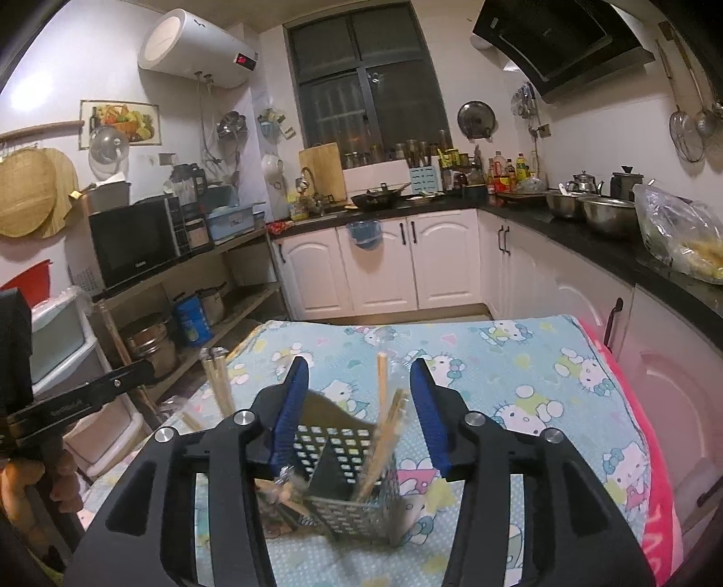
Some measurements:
Input: What's the z-distance of the holder located at column 347, row 468 from the camera, in centimetres? Roughly is fine. Answer in a sentence.
Output: I'd estimate 24 cm.
Input: How far away from the viewer does the spot at pixel column 232, row 100 sit, in centimetres? Roughly is fine. Answer in a sentence.
Output: That's 153 cm.
Input: From where the camera sits, does the spot at pixel column 225, row 244 lie nearer than the spot at pixel column 355, row 135? (Y/N)
Output: Y
